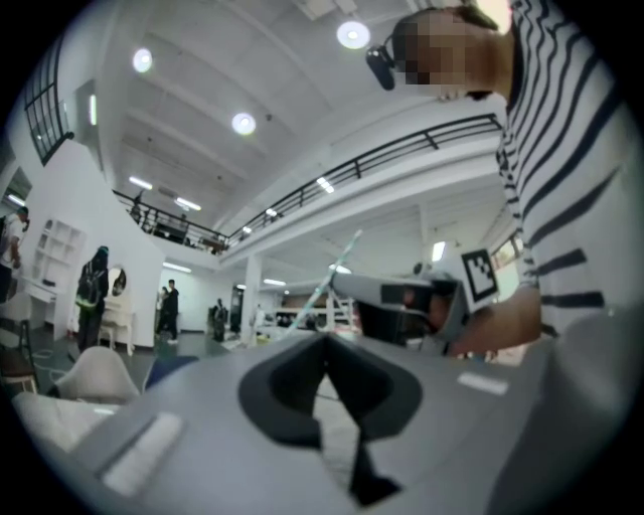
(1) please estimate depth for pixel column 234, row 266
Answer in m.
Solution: Pixel column 234, row 266 sits 4.09 metres from the camera.
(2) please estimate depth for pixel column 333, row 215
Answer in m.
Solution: Pixel column 333, row 215 sits 2.18 metres from the camera.
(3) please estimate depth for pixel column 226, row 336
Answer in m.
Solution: Pixel column 226, row 336 sits 4.84 metres from the camera.
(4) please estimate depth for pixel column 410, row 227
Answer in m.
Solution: Pixel column 410, row 227 sits 2.71 metres from the camera.
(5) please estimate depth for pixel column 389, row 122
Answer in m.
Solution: Pixel column 389, row 122 sits 2.59 metres from the camera.
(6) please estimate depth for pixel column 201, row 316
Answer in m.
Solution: Pixel column 201, row 316 sits 4.41 metres from the camera.
